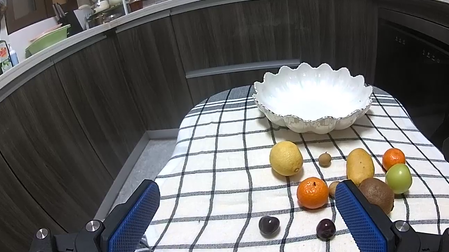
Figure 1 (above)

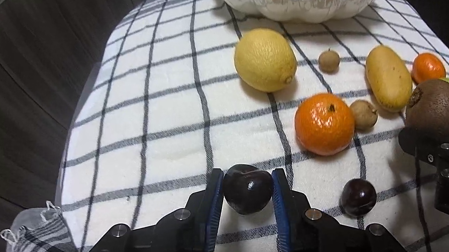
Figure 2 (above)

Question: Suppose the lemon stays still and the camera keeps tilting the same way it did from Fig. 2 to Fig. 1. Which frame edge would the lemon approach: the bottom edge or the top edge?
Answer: the bottom edge

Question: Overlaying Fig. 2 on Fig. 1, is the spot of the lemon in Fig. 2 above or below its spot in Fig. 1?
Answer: above

